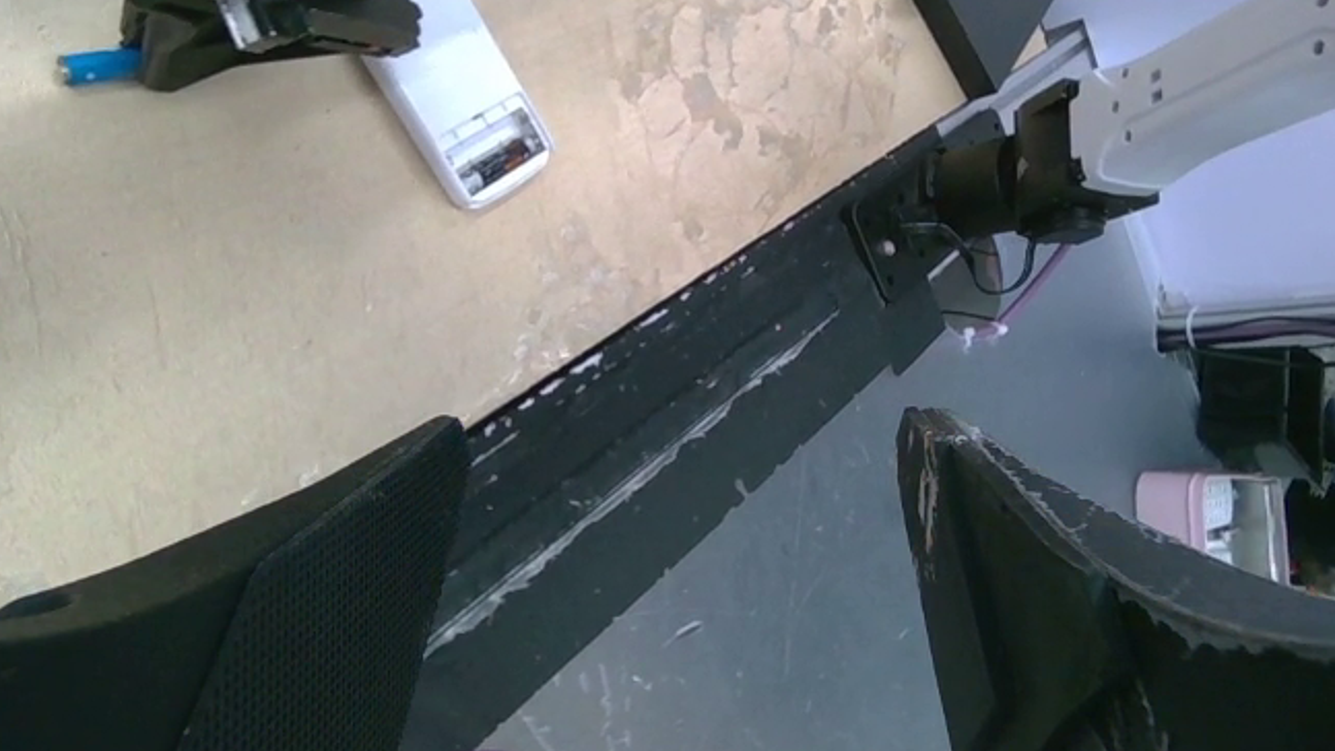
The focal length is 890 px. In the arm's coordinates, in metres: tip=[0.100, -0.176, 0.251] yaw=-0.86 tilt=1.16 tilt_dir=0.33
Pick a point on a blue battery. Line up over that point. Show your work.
Blue battery: at (106, 64)
Where the gripper would land: (282, 423)
Error right in the image ≈ -0.070 m
Error up in the image ≈ 0.118 m
Image right, in the arm's axes = (cos(yaw), sin(yaw)) = (cos(-0.86), sin(-0.86)) = (0.652, -0.758)
Image up, in the arm's axes = (-sin(yaw), cos(yaw)) = (0.758, 0.652)
Move = error right * image right + error up * image up = -0.070 * (0.652, -0.758) + 0.118 * (0.758, 0.652) = (0.044, 0.130) m
New position = tip + move = (0.100, -0.176) + (0.044, 0.130) = (0.144, -0.046) m
Distance to move = sqrt(0.044^2 + 0.130^2) = 0.137 m
Lined up before the move (within 0.02 m)? 0.137 >= 0.02, so no
